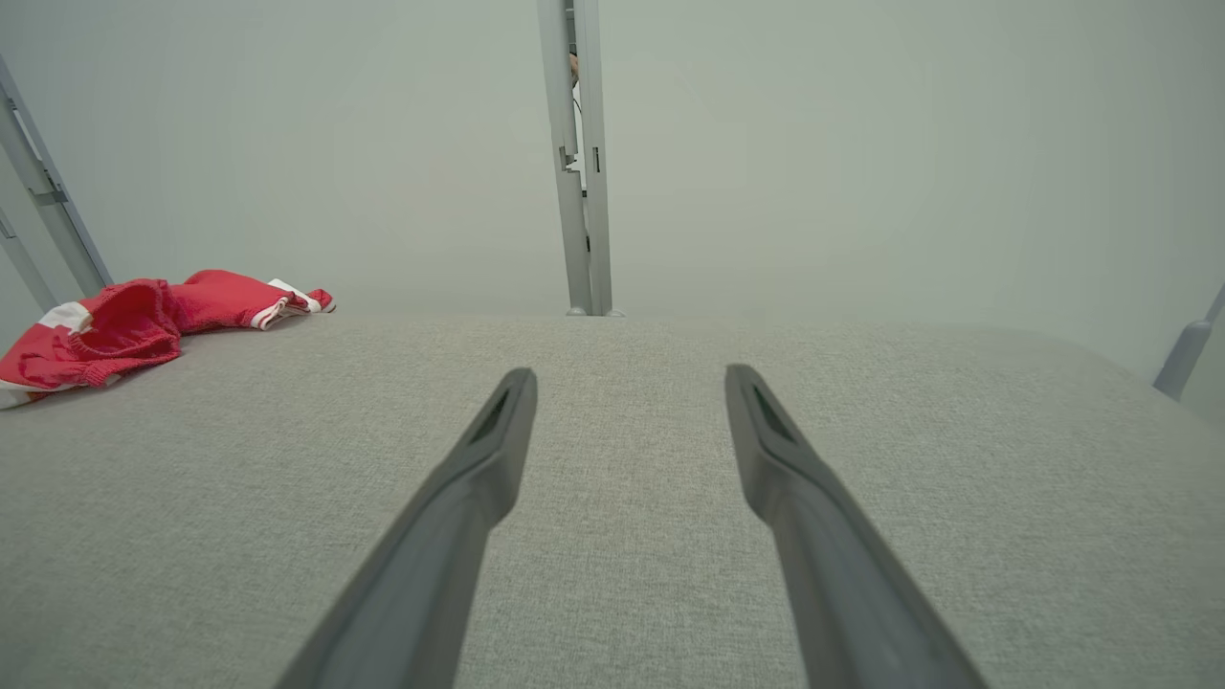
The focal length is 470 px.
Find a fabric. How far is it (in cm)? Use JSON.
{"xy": [103, 336], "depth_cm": 42.1}
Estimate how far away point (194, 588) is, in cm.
22.5
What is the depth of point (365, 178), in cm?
77.3
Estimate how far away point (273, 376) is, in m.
0.40
